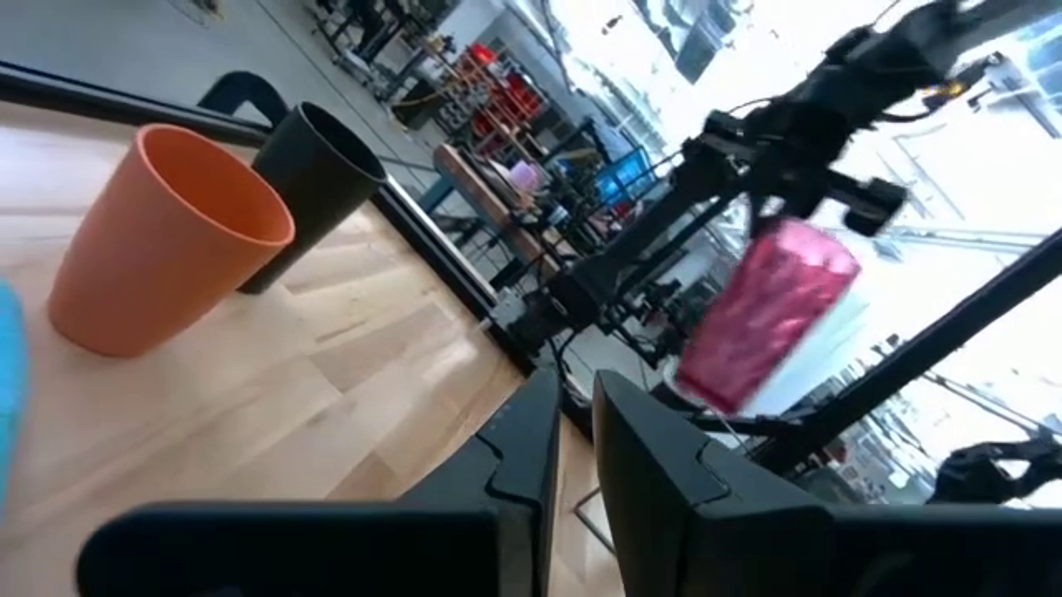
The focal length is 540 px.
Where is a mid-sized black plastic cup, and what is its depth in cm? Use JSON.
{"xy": [322, 168], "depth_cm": 34.6}
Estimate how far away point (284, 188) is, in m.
0.352
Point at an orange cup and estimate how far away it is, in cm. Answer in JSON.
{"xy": [186, 224], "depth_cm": 22.6}
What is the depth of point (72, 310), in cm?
24.8
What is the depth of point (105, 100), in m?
0.395
